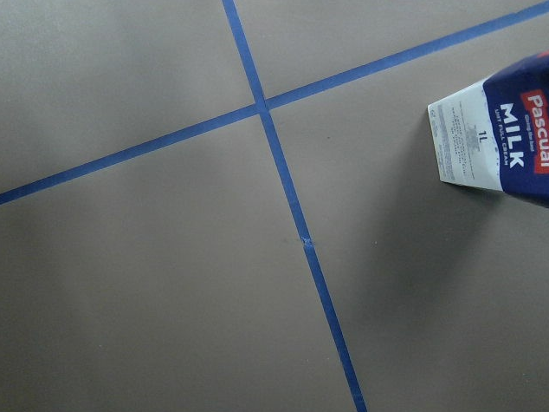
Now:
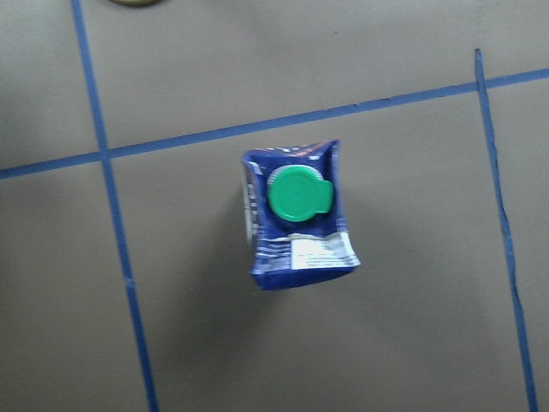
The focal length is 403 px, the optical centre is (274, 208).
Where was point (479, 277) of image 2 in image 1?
out of view
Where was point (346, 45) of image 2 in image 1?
out of view
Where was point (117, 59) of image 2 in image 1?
out of view
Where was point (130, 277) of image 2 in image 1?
[307, 237]
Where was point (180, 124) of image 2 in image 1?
[343, 57]
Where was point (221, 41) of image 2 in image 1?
out of view
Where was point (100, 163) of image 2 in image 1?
[258, 116]
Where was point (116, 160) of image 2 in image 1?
[276, 111]
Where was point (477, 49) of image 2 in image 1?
out of view
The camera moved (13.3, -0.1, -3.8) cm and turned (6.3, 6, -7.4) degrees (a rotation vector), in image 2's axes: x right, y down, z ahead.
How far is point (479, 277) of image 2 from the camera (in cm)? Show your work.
Same point in image 1: out of view, so can't triangulate
Depth ≈ 42.4 cm
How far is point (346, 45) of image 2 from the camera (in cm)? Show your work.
Same point in image 1: out of view, so can't triangulate
Depth ≈ 41.5 cm
